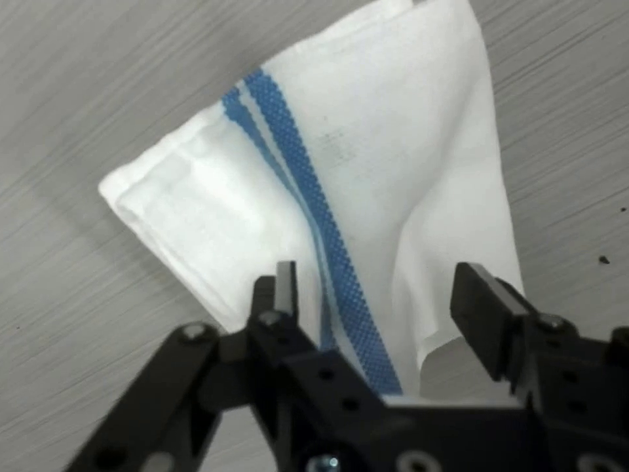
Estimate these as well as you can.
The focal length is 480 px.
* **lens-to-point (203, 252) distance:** 183 mm.
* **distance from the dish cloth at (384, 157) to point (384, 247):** 35 mm.
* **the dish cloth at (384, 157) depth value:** 170 mm.
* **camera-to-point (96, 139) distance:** 196 mm.
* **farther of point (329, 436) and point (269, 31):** Point (269, 31).
